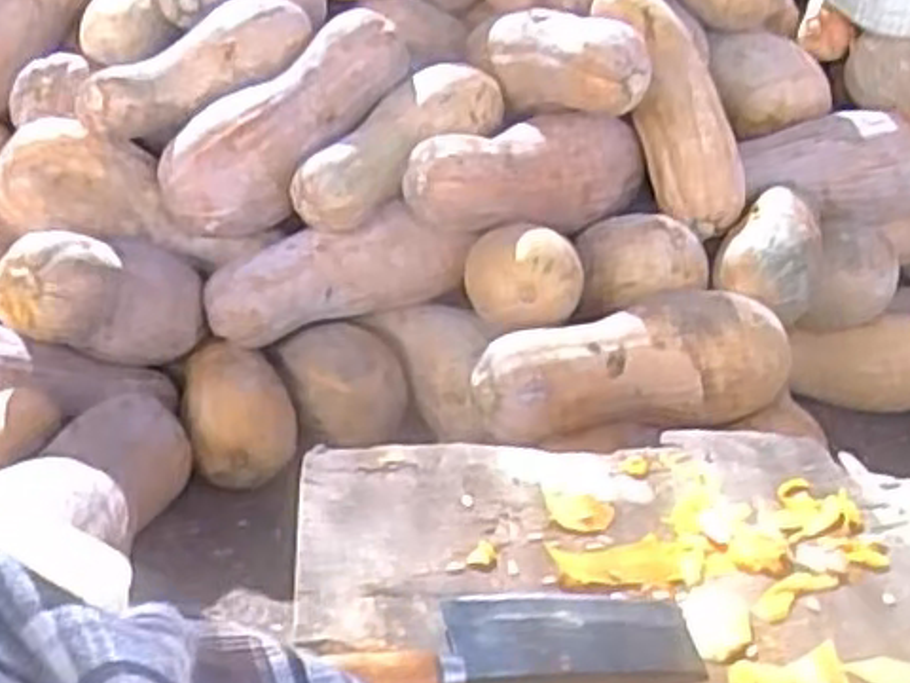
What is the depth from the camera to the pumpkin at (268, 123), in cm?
153.6
